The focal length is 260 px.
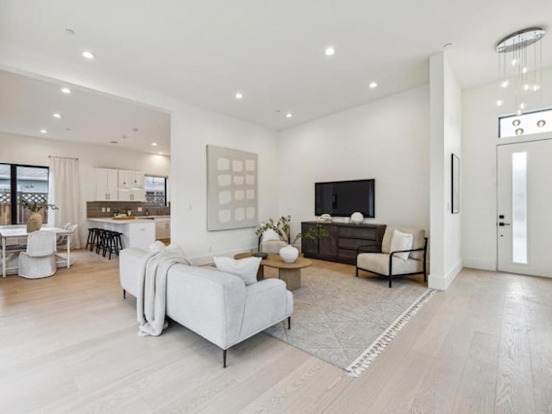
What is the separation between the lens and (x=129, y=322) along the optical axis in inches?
110

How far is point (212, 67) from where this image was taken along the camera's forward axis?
3.93 metres

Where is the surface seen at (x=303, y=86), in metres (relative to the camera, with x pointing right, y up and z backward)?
(0.48, 2.17, -4.69)

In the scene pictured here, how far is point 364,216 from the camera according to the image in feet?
18.7

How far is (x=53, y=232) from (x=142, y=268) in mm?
3247

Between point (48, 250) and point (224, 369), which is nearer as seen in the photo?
point (224, 369)

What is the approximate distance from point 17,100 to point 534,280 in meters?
9.48

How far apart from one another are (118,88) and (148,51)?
1.08 meters

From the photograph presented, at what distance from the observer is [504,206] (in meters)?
4.83

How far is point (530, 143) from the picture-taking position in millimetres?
4623

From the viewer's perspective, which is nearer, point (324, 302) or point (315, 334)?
point (315, 334)

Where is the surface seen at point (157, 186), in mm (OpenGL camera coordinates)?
(-4450, 786, -9529)

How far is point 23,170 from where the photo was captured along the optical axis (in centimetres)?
676

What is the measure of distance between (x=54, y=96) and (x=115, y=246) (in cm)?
350

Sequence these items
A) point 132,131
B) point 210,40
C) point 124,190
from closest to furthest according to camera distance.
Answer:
point 210,40, point 132,131, point 124,190

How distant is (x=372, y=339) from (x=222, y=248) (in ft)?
13.2

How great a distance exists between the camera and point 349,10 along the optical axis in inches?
113

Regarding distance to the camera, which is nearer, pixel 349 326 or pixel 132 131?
pixel 349 326

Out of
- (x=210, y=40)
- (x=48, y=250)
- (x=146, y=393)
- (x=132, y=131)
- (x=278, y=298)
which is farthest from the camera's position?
(x=132, y=131)

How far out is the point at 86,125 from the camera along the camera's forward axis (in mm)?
6100

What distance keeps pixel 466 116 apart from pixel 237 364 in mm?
5787

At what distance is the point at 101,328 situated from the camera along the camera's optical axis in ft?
8.59

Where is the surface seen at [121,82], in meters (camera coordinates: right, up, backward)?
(-2.53, 2.04, -4.12)
